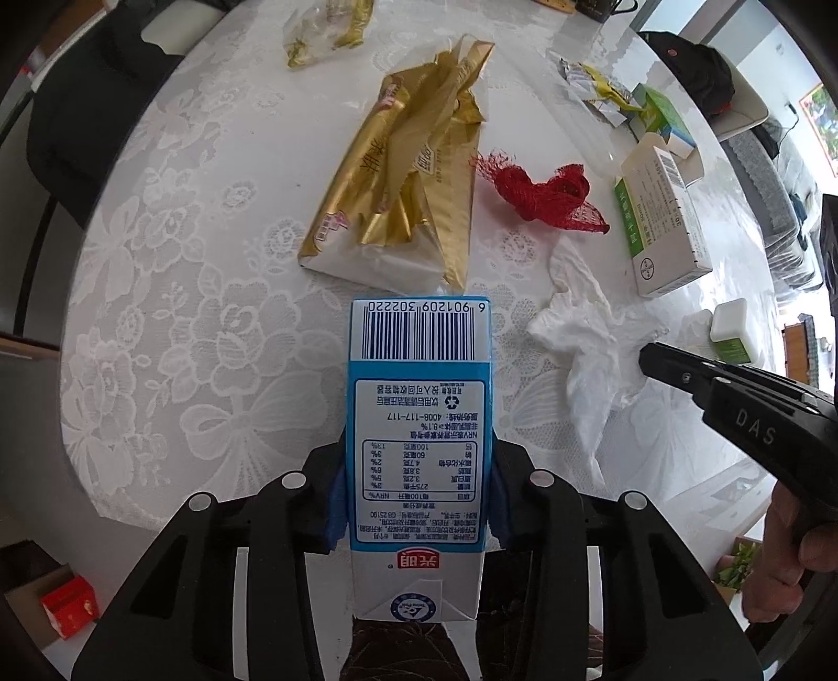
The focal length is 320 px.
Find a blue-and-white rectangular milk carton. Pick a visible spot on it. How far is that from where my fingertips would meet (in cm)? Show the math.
Where the fingertips would meet: at (415, 429), depth: about 13.1 cm
Blue-and-white rectangular milk carton: at (420, 367), depth: about 9.0 cm
Ahead = object depth - fingertip depth = 9.0 - 13.1 = -4.1 cm
Right of the fingertips: about 0.1 cm
Down from the fingertips: about -2.8 cm
Distance = sqrt(ahead^2 + right^2 + down^2) = sqrt((-4.1)^2 + 0.1^2 + (-2.8)^2) = 5.0 cm
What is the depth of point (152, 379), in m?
0.143
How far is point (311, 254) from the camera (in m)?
0.153
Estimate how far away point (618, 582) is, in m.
0.048
